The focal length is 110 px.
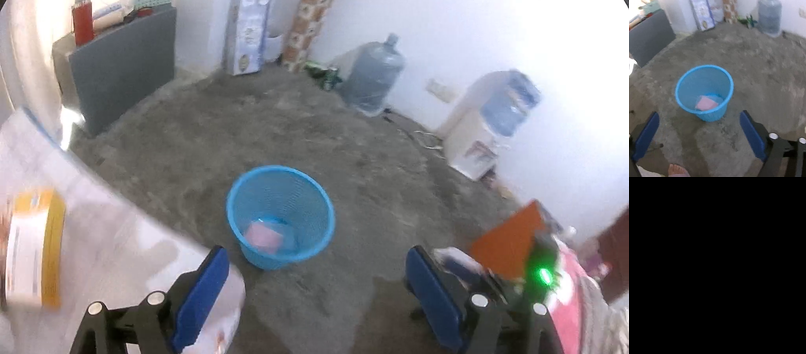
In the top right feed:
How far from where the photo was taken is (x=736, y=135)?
0.550 metres

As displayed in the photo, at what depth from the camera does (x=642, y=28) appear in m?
0.777

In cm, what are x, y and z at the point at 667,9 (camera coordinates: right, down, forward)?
(-51.5, -87.4, 95.8)

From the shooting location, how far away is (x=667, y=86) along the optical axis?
76.7cm

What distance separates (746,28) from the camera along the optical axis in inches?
43.40

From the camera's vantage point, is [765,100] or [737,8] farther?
[737,8]

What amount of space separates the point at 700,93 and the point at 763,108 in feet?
1.191

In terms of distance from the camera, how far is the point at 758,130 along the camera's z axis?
0.087m

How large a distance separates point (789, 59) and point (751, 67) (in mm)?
370

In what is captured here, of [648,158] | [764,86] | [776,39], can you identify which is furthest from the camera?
[776,39]

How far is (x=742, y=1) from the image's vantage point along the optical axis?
1.003 m

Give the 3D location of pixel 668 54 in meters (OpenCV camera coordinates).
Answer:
(-0.456, -0.319, 0.988)

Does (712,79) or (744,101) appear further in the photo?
(744,101)

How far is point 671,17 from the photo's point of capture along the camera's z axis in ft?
3.421

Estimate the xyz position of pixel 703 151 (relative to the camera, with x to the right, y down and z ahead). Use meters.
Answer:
(-0.059, 0.315, 0.516)

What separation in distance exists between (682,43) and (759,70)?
30.65 inches

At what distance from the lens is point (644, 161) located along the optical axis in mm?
470

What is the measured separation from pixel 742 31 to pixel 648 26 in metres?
0.936

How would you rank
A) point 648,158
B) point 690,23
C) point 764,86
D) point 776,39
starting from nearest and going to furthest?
point 648,158
point 764,86
point 776,39
point 690,23

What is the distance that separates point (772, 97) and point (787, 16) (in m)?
0.936

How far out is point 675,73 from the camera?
2.730 feet

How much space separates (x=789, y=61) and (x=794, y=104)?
1.261 ft
